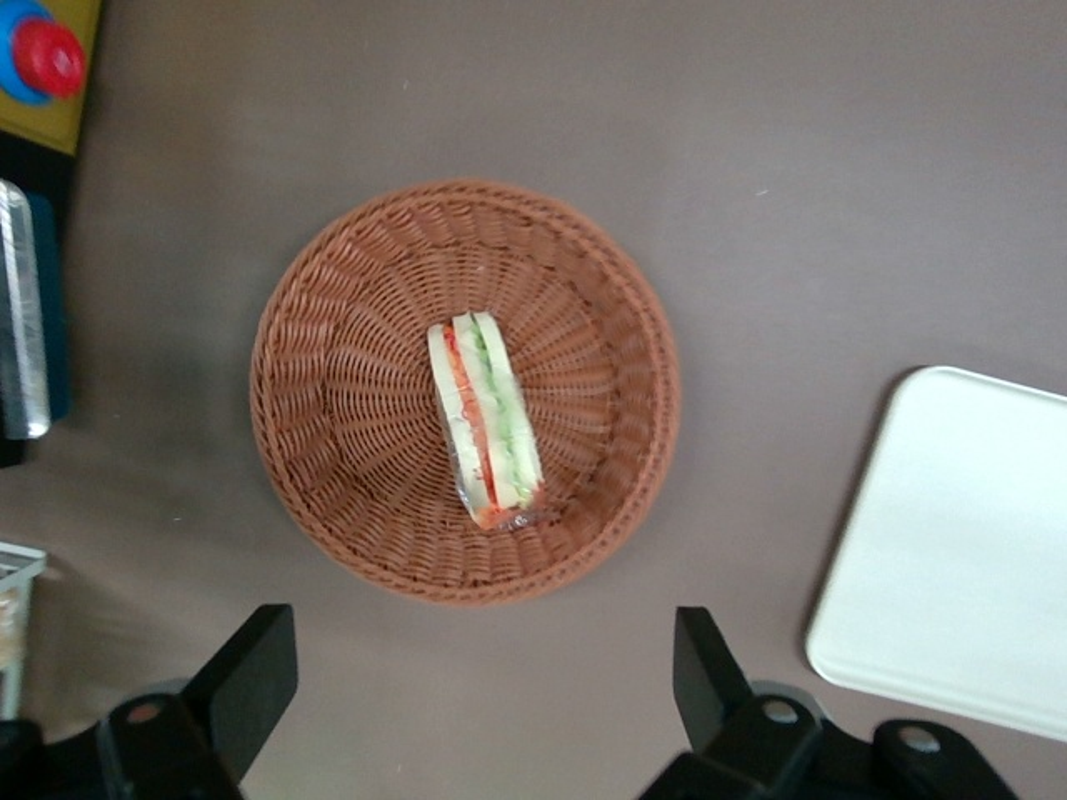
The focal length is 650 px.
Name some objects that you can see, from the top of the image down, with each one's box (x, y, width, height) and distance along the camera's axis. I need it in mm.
- red emergency stop button: [12, 17, 73, 81]; 387 mm
- brown wicker basket: [250, 180, 430, 425]; 494 mm
- wrapped sandwich: [427, 312, 117, 218]; 407 mm
- white plastic tray: [807, 367, 260, 373]; 510 mm

